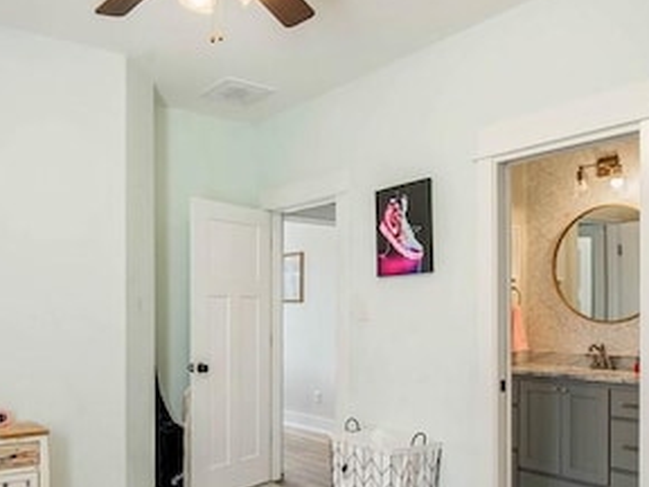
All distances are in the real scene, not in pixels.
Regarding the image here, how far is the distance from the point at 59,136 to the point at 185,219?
123 cm

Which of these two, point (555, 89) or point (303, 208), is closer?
point (555, 89)

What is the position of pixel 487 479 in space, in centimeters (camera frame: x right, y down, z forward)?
(80, 118, 308)

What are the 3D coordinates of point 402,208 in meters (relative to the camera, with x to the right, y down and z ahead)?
(0.42, -0.18, 3.65)

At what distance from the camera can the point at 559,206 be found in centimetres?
481

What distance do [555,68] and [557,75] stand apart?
0.04 m

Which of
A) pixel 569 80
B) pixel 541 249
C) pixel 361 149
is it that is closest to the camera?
pixel 569 80

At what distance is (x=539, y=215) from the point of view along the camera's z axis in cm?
493

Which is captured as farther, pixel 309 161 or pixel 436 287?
pixel 309 161

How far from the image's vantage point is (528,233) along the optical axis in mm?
4973

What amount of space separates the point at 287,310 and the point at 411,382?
368 centimetres

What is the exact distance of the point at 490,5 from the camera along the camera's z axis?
3233mm

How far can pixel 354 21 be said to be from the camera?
333 cm

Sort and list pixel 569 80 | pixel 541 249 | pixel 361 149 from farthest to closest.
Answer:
pixel 541 249, pixel 361 149, pixel 569 80

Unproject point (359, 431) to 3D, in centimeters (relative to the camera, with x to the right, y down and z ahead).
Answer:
(20, 115, 373)

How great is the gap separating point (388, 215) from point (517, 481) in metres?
2.06

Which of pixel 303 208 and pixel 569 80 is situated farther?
pixel 303 208

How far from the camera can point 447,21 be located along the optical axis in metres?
3.38

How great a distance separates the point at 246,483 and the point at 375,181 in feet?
7.51

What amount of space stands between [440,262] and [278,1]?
1.65 meters

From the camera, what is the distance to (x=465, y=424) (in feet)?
10.6

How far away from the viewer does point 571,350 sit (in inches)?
182

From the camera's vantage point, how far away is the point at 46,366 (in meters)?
3.21
